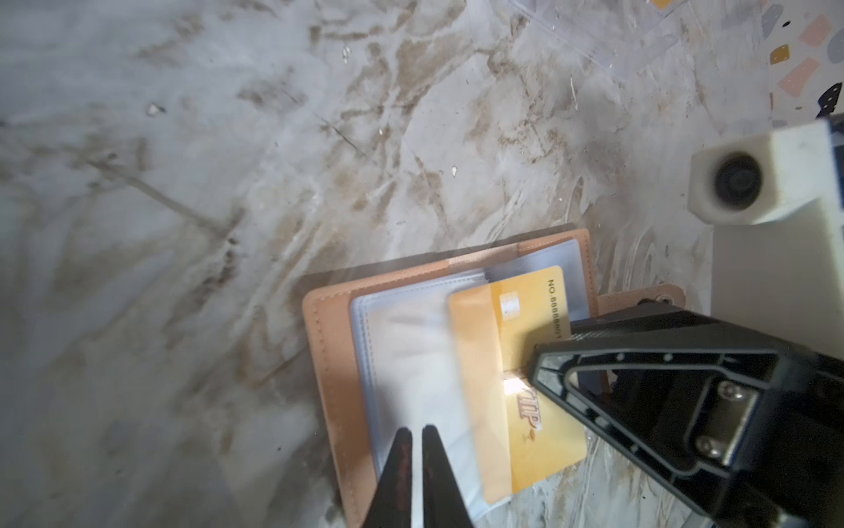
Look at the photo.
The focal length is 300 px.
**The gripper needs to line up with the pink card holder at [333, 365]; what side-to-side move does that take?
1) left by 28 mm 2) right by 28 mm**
1)

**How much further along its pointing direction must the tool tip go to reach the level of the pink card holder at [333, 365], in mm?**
13 mm

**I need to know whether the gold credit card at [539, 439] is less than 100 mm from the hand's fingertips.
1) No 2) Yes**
2)

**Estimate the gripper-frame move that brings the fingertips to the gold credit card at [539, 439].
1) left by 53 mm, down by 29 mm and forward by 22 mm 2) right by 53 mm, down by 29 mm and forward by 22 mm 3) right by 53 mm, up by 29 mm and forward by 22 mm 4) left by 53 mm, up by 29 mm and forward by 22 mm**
2)

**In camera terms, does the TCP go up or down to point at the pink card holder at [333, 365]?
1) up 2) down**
1)

